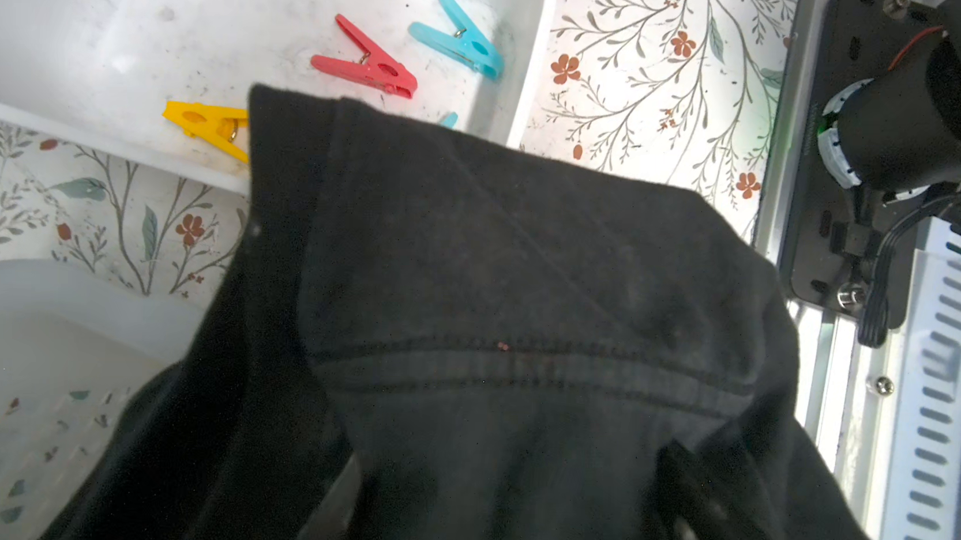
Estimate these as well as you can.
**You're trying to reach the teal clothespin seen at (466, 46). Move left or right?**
Left

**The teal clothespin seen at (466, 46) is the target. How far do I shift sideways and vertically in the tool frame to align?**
Left by 0.026m; up by 0.081m

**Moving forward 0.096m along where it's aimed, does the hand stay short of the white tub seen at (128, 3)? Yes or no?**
Yes

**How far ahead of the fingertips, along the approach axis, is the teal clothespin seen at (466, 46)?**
0.188m

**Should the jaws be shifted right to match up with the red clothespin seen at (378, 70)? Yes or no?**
No

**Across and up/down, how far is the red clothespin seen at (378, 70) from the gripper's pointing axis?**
Left by 0.074m; up by 0.070m

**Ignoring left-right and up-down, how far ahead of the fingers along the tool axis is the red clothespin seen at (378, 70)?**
0.172m

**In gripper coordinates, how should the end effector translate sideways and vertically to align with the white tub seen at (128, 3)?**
Left by 0.208m; up by 0.101m

